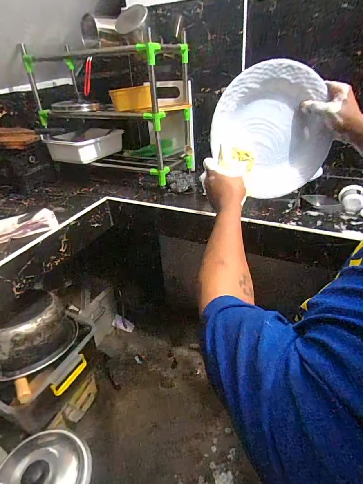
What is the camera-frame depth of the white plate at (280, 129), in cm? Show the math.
Opposite edges: (272, 59), (272, 198)
Real size across the view ≈ 28.0 cm
Size in the image = 198 − 59 = 139 px
Focal length ≈ 290 px
Distance from the camera = focal length × real size ÷ size in the image = 290 × 28.0 ÷ 139 = 58.4 cm
